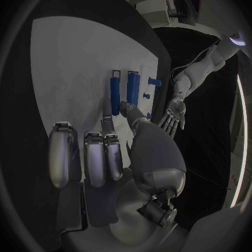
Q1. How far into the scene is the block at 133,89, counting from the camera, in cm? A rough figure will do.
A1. Approximately 16 centimetres.

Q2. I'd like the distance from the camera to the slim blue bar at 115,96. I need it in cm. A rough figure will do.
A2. Approximately 13 centimetres.

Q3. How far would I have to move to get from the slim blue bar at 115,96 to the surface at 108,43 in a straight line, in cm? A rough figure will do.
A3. Approximately 8 centimetres.

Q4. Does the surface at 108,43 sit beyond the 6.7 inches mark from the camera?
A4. No.

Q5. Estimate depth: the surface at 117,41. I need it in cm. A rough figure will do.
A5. Approximately 12 centimetres.

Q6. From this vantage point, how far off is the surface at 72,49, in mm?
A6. Approximately 69 millimetres.

